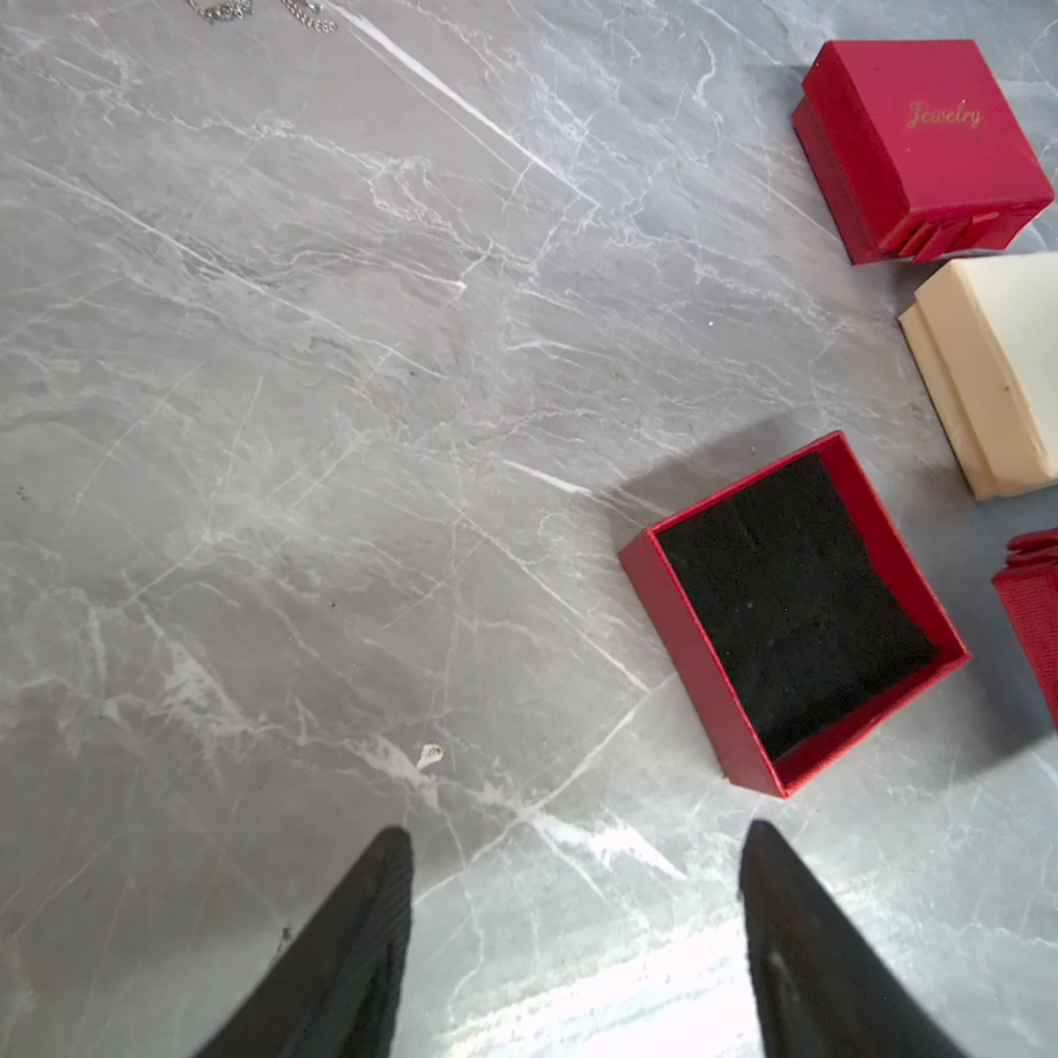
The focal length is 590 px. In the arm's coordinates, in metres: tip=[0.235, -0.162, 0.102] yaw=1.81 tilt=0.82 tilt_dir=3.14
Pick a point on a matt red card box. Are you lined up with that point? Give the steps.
Matt red card box: pixel (702, 668)
Where the gripper would land if it went straight down: (506, 796)
Gap right in the picture ≈ 0.057 m
Gap up in the picture ≈ 0.035 m
Picture right, in the arm's axes = (cos(yaw), sin(yaw)) = (cos(1.81), sin(1.81)) = (-0.237, 0.972)
Picture up, in the arm's axes = (-sin(yaw), cos(yaw)) = (-0.972, -0.237)
Move = gap right × picture right + gap up × picture up = 0.057 × (-0.237, 0.972) + 0.035 × (-0.972, -0.237) = (-0.048, 0.047) m
Target = tip + move = (0.235, -0.162) + (-0.048, 0.047) = (0.187, -0.115) m
Length of the move = √((-0.048)² + 0.047²) = 0.067 m
Lined up (within 0.02 m)? 0.067 ≥ 0.02, so no
